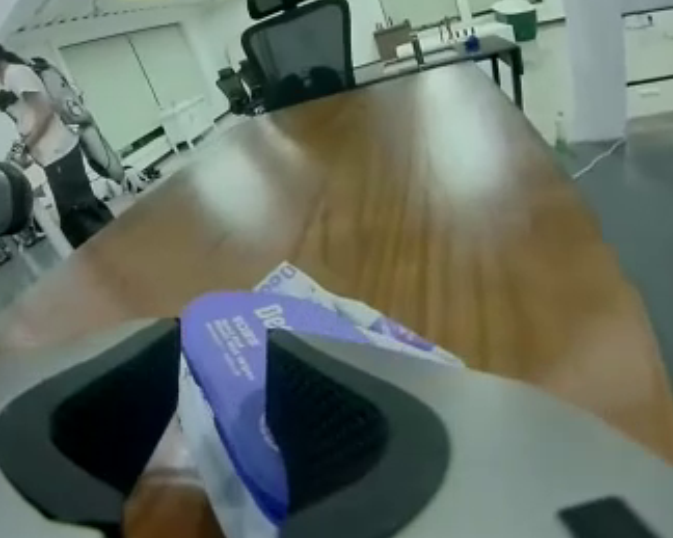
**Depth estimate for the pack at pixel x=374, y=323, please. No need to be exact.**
roughly 17 centimeters

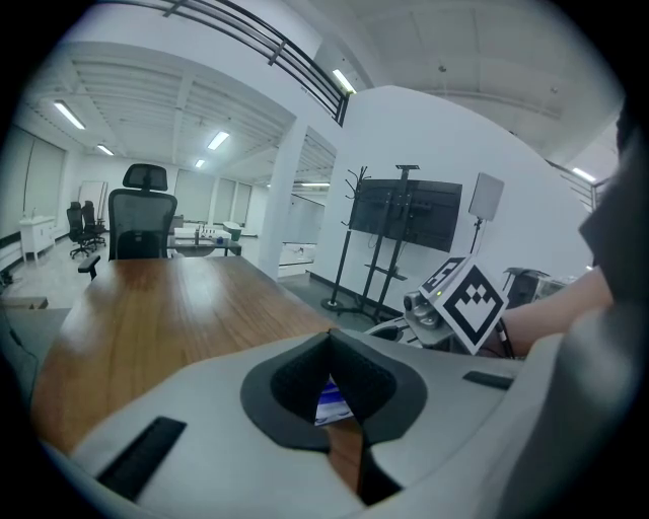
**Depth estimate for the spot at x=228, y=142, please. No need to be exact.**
roughly 259 centimeters

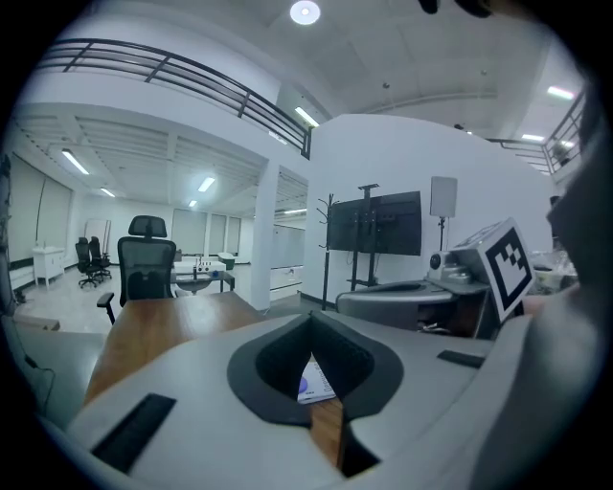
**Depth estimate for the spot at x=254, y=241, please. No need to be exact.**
roughly 211 centimeters

